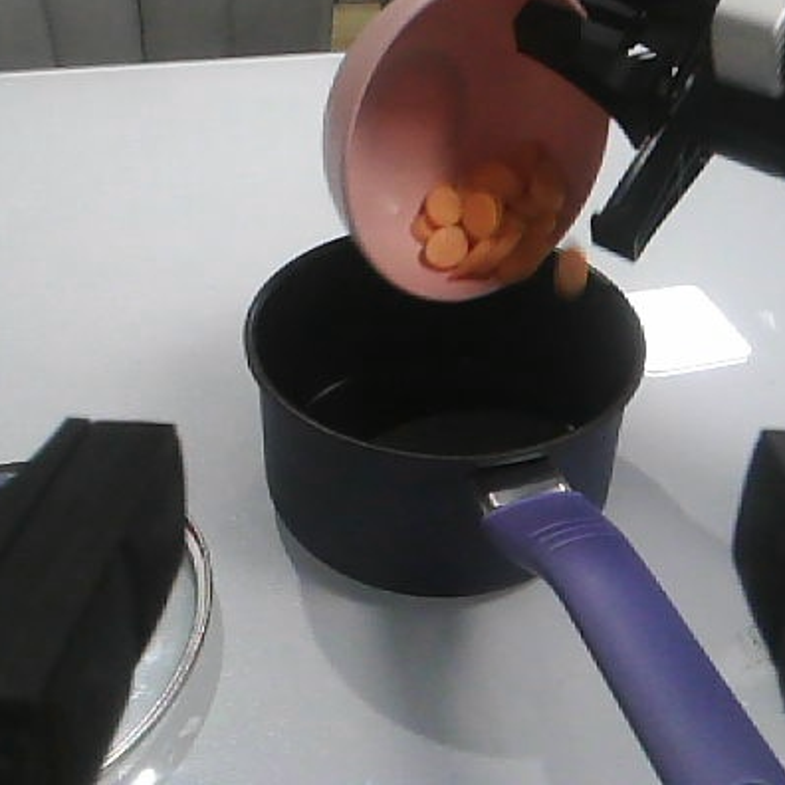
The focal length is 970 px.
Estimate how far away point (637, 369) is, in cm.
39.5
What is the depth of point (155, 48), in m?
1.338
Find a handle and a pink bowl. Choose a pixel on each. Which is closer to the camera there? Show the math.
Handle: at (698, 736), depth ≈ 24.8 cm
Pink bowl: at (439, 96), depth ≈ 41.2 cm
Compare the depths: 24.8 < 41.2
Closer to the camera: handle
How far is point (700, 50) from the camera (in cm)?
34.4
